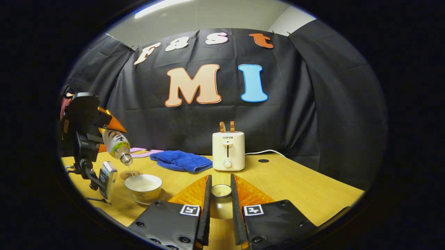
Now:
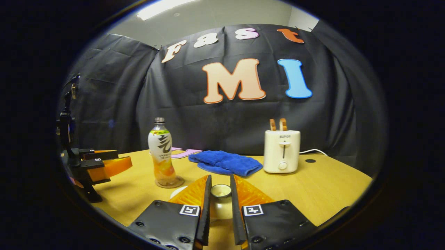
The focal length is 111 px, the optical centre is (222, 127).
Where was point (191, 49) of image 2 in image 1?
[161, 53]
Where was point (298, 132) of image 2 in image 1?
[242, 134]
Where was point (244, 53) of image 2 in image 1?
[208, 58]
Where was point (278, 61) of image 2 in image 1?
[239, 66]
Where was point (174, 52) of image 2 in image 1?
[146, 55]
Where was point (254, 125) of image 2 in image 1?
[210, 127]
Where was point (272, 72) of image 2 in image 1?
[231, 77]
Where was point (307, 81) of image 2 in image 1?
[264, 85]
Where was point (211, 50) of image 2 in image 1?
[179, 54]
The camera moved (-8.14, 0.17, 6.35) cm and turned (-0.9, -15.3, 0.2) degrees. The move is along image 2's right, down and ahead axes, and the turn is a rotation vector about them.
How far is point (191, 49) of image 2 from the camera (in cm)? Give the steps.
Match in image 1: (161, 53)
Lens distortion: too large to triangulate
Estimated depth ≈ 74.7 cm
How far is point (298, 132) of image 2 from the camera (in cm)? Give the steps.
Match in image 1: (242, 134)
Lens distortion: too large to triangulate
Estimated depth ≈ 31.1 cm
